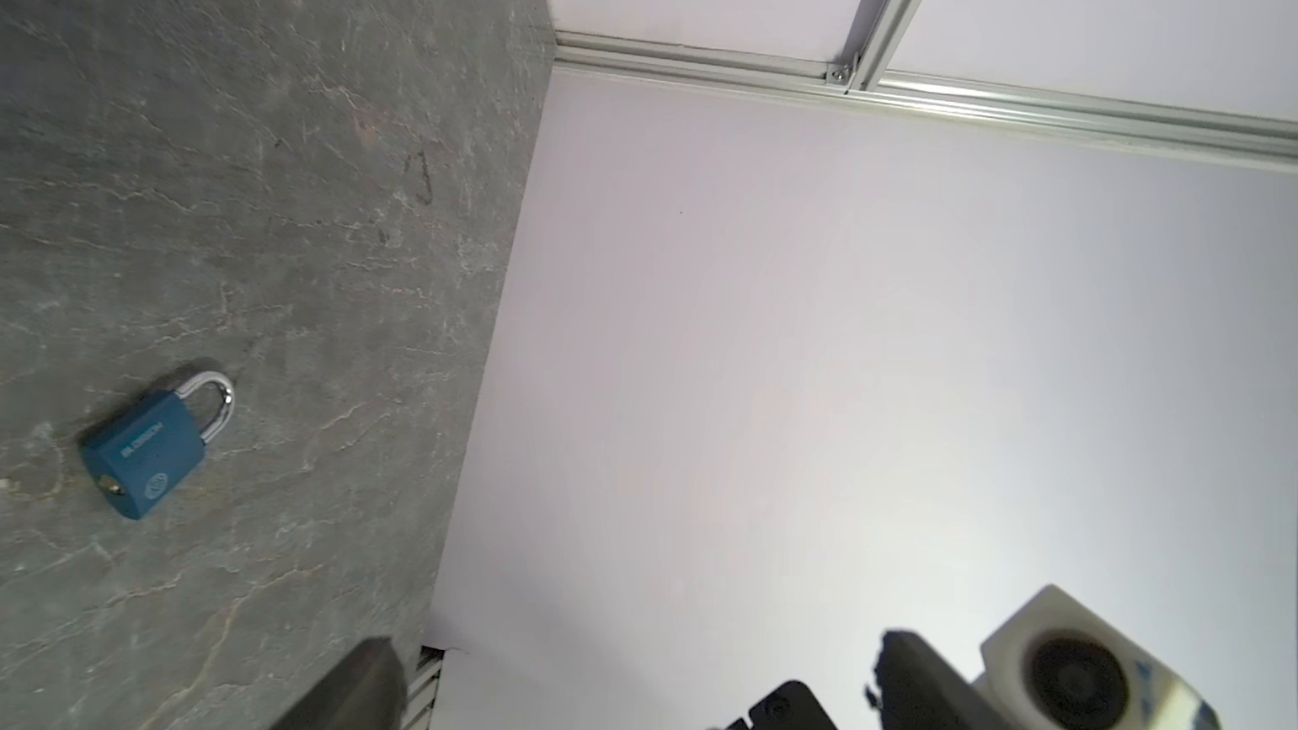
If this image were displayed normally, would the blue padlock show up on the right or left half?
=> Left
Would tapping the blue padlock from the left move it closer to the middle of the image?
=> Yes
